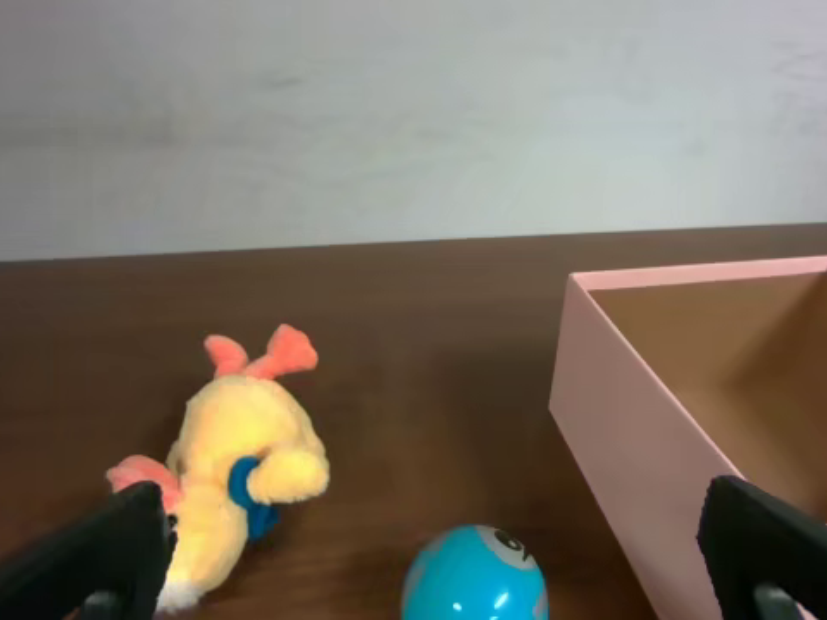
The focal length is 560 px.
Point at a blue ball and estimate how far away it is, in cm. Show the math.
Pixel: (474, 577)
Edge pixels: (407, 571), (541, 571)
Size in the image = 541 - 407 = 134 px
Physical size: about 5.3 cm
Depth = focal length * physical size / size in the image = 560 * 5.3 / 134 = 22.1 cm
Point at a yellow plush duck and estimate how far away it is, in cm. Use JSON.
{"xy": [240, 464], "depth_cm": 26.4}
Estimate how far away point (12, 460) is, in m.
0.334
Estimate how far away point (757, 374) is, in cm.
38.7
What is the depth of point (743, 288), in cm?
34.6
